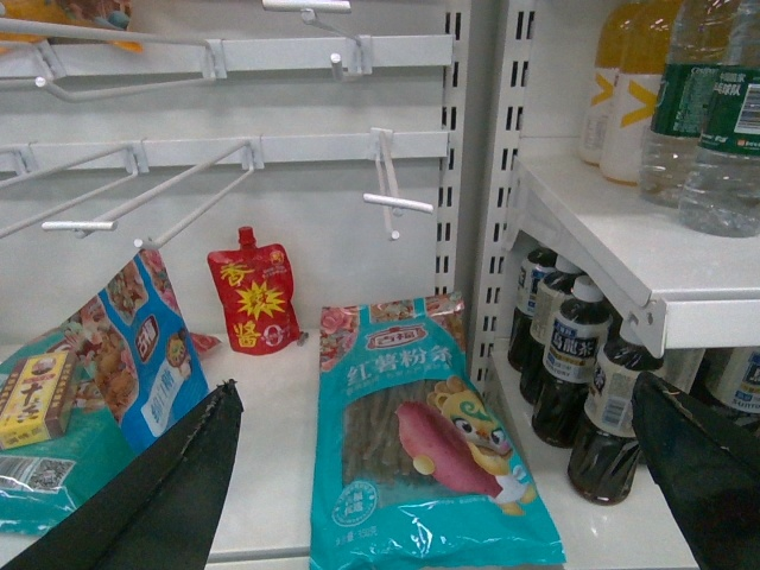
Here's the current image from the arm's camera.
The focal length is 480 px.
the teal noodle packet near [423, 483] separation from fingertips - 33.7 cm
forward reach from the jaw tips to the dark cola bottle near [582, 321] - 32.7 cm
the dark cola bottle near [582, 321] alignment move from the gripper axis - right by 18.8 cm, down by 19.8 cm
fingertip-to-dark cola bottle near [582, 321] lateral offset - right by 18.8 cm
